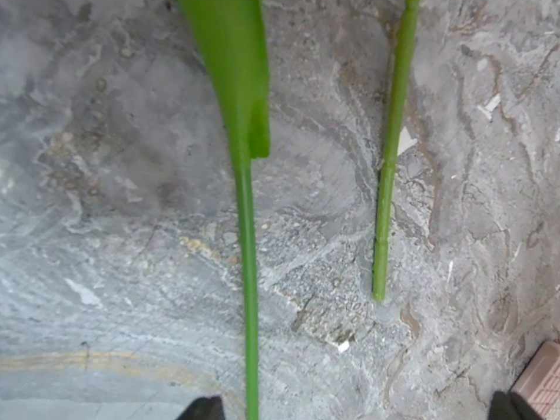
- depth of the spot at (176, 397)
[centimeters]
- about 16.4 centimetres
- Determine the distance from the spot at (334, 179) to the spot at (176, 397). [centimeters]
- about 9.7 centimetres
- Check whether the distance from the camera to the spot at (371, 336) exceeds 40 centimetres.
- no
